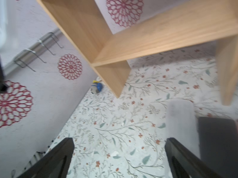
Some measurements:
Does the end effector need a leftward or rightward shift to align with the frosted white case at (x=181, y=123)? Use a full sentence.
To line up with the frosted white case at (x=181, y=123), the gripper must shift right.
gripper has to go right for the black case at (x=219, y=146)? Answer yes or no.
yes
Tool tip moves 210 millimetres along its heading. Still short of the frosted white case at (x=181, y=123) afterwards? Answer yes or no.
no
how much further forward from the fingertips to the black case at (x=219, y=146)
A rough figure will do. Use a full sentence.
In the pointing direction, the distance still to close between the jaws and the black case at (x=219, y=146) is 0.08 metres.
